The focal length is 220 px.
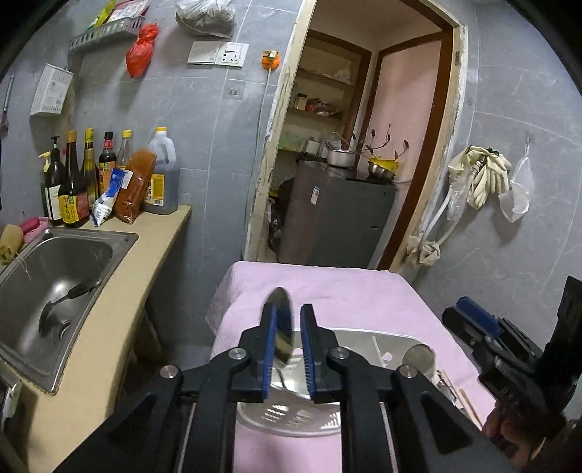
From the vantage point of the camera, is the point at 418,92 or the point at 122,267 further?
the point at 418,92

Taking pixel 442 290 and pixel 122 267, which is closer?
pixel 122 267

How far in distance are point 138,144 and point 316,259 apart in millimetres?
1099

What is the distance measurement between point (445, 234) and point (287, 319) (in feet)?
3.264

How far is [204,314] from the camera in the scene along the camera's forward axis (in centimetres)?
91.8

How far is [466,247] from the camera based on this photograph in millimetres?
730

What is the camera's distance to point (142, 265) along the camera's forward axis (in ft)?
1.234

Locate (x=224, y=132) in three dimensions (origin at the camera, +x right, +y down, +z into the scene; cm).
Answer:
(-18.8, -36.3, 58.0)

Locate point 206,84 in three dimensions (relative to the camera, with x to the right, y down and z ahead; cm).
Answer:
(-23.6, -49.3, 48.4)

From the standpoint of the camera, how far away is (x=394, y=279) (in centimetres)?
56.3

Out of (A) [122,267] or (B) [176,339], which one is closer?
(A) [122,267]

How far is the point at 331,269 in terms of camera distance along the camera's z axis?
51.0 cm

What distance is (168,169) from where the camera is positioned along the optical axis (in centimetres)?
52.2

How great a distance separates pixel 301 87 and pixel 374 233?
145.0 cm

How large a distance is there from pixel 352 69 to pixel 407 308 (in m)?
2.124

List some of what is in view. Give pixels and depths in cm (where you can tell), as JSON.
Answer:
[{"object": "grey fridge", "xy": [338, 218], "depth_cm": 121.6}, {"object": "steel sink", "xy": [55, 277]}, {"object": "metal spoon", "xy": [282, 328], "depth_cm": 12.2}, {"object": "beige counter", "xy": [120, 328], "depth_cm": 24.7}]

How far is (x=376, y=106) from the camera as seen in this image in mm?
1442

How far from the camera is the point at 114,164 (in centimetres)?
49.6
